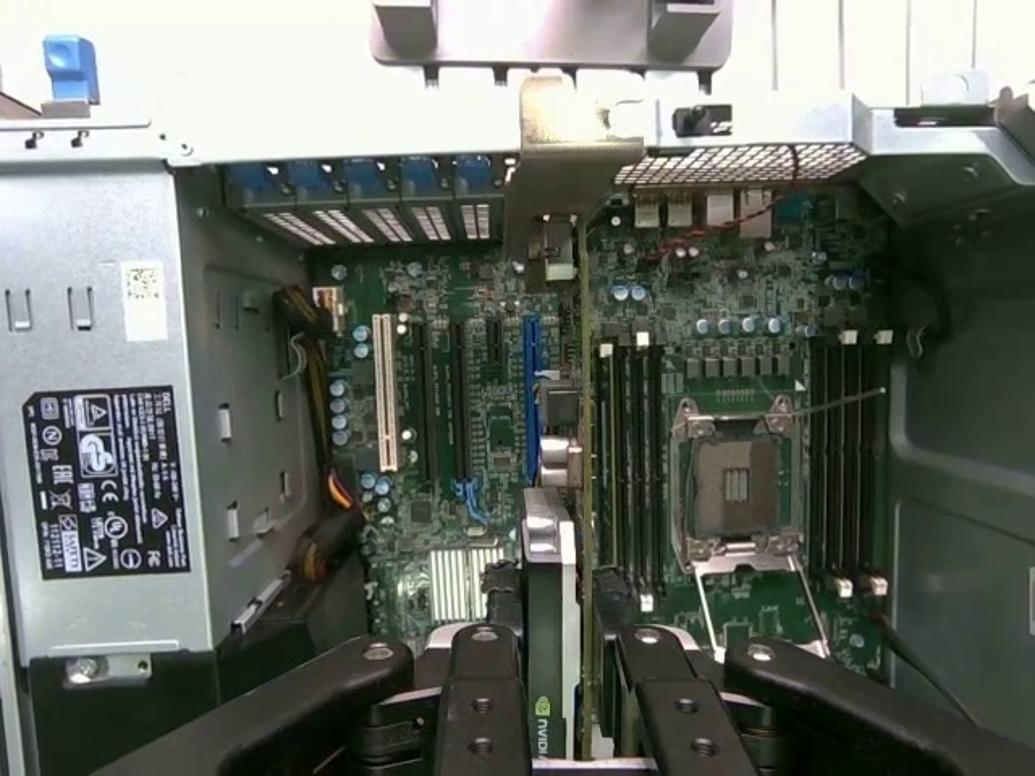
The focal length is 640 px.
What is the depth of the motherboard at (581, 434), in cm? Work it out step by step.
Actual size ≈ 31.2 cm
Edge pixels: (331, 439), (876, 430)
Size in pixels = sqrt((876 - 331)^2 + (439 - 430)^2) = 545 px
Depth = focal length * actual size / size in pixels = 640 * 31.2 / 545 = 36.6 cm
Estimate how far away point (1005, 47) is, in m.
0.373
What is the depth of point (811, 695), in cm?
9.1
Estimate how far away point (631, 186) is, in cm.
31.9
